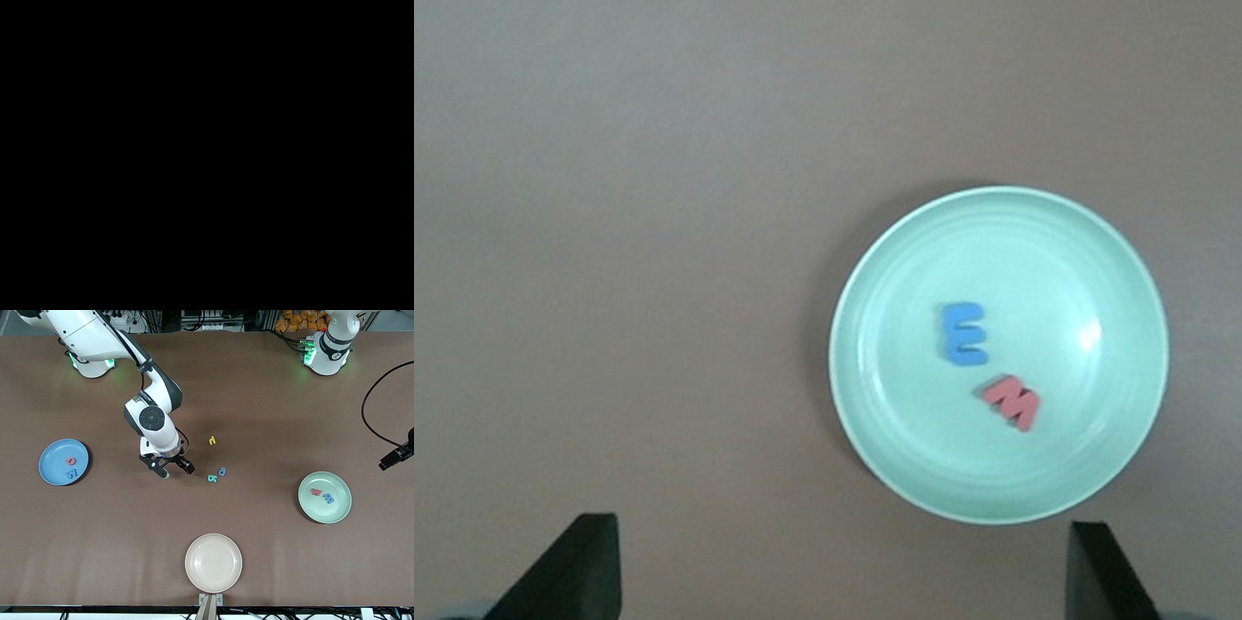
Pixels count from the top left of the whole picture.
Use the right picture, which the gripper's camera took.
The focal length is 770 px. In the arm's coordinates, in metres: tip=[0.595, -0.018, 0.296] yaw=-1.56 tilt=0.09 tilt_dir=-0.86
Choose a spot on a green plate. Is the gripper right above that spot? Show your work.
Green plate: at (906, 283)
Where the gripper would land: (843, 363)
Gap right in the picture: about 0.039 m
Gap up in the picture: about 0.046 m
Picture right, in the arm's axes = (cos(yaw), sin(yaw)) = (cos(-1.56), sin(-1.56)) = (0.011, -1.000)
Picture up, in the arm's axes = (-sin(yaw), cos(yaw)) = (1.000, 0.011)
Move = gap right * picture right + gap up * picture up = 0.039 * (0.011, -1.000) + 0.046 * (1.000, 0.011) = (0.046, -0.038) m
Target = tip + move = (0.595, -0.018) + (0.046, -0.038) = (0.641, -0.056) m
Distance to move = sqrt(0.046^2 + (-0.038)^2) = 0.060 m
Lined up (within 0.02 m)? 0.060 >= 0.02, so no
